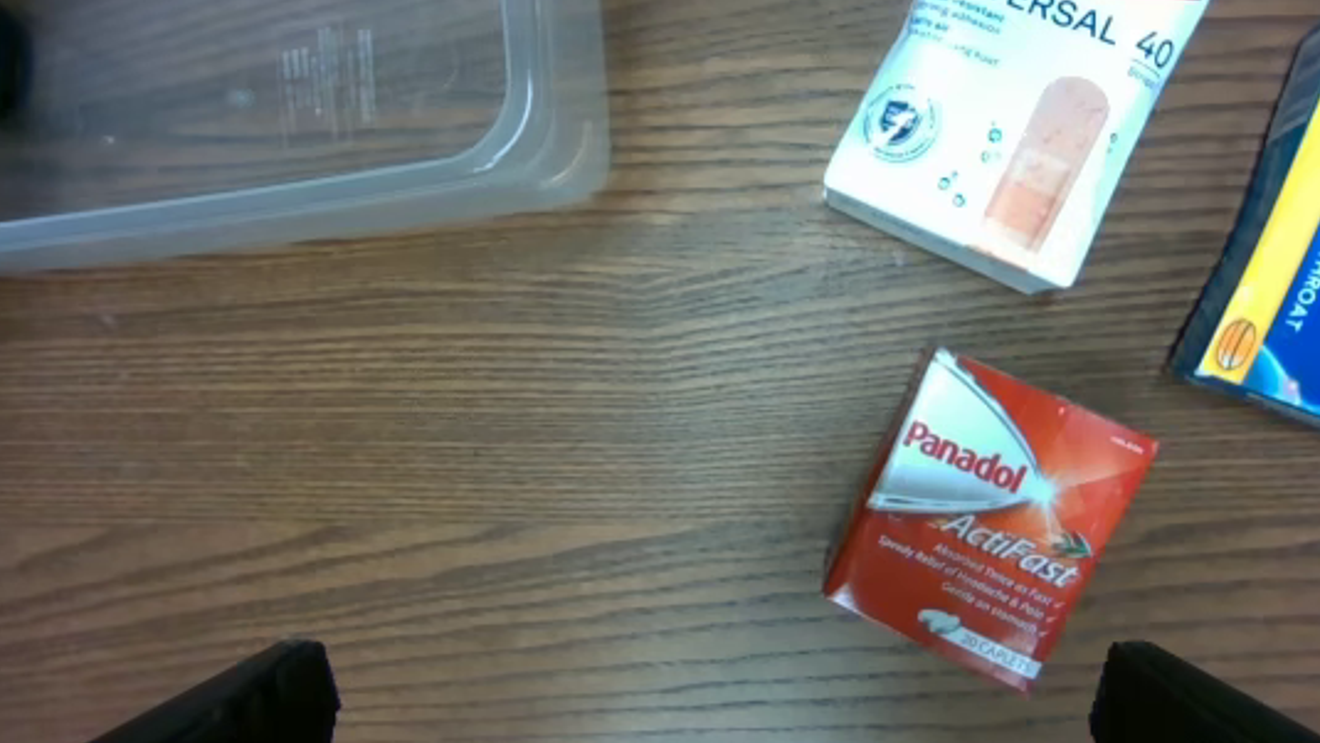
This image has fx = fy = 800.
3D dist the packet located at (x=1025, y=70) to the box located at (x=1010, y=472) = 115 mm.
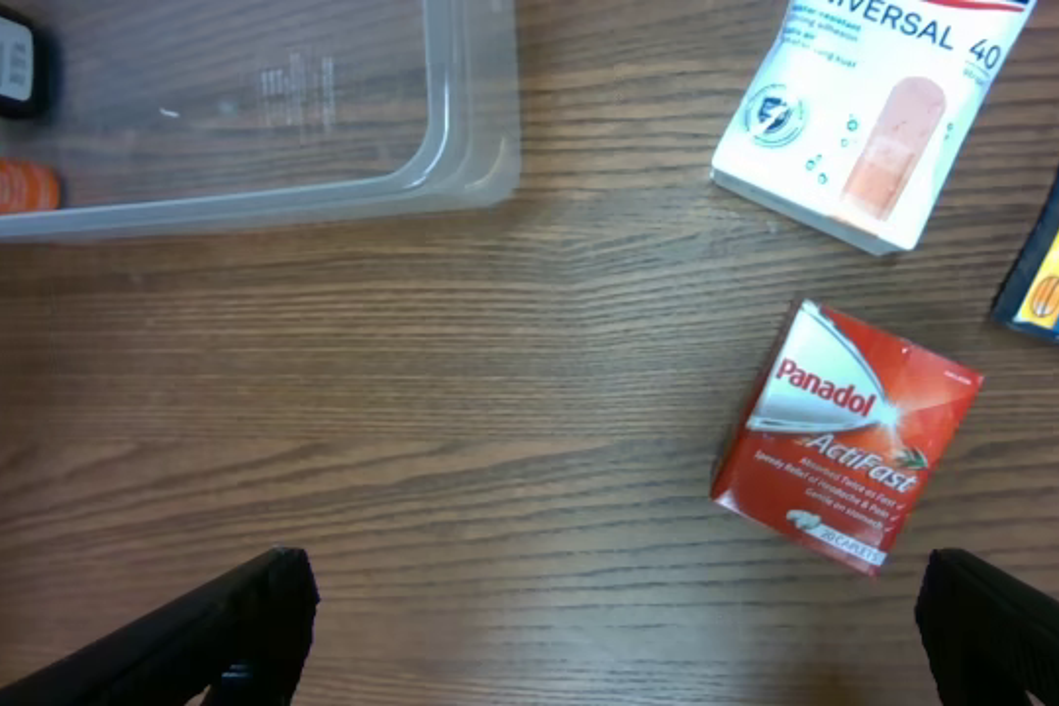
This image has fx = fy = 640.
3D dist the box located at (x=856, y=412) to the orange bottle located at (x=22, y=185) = 405 mm.
